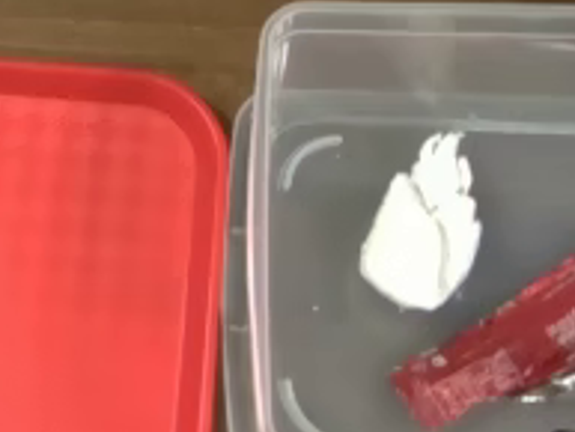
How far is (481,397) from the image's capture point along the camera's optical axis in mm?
442

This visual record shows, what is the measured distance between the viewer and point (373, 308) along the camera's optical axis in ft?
1.529

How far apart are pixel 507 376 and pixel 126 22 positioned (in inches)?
9.74

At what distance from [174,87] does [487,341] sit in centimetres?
18.2

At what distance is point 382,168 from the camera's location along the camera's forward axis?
486mm

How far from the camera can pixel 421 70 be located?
436 mm

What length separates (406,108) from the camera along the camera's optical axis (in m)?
0.480

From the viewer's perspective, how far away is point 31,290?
450 mm

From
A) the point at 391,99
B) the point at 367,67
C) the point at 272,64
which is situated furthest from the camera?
the point at 391,99

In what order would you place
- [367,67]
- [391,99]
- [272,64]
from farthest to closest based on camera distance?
[391,99], [367,67], [272,64]

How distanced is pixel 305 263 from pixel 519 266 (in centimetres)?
9.7

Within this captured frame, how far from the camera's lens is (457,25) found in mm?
405

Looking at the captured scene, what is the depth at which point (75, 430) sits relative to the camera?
0.434 metres

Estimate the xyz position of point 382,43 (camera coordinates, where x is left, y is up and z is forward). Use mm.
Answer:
(-38, 71, 410)

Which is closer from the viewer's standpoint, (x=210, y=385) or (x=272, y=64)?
(x=272, y=64)

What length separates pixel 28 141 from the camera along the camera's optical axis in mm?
472

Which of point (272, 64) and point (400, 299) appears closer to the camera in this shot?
point (272, 64)

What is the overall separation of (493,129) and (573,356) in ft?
0.368

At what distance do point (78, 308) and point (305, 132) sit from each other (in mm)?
139

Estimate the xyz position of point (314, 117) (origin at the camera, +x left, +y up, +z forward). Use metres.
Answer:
(-0.012, 0.048, 0.480)

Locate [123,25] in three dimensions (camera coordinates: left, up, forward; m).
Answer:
(0.085, 0.100, 0.500)

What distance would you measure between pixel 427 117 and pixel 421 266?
85mm
